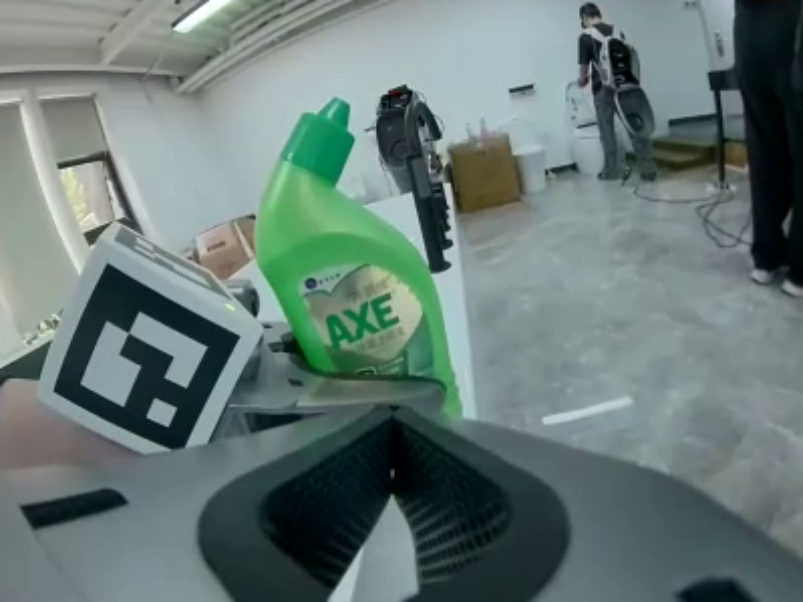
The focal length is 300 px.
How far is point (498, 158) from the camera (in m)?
2.502
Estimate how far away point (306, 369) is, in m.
0.156
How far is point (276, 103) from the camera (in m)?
3.337
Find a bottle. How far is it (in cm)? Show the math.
Location: (355, 290)
Edge pixels: (285, 310), (413, 247)
Size in the image = √((413 − 285)² + (310 − 247)²) = 143 px
Actual size ≈ 7.1 cm
Distance = focal length × actual size / size in the image = 300 × 7.1 / 143 = 14.9 cm
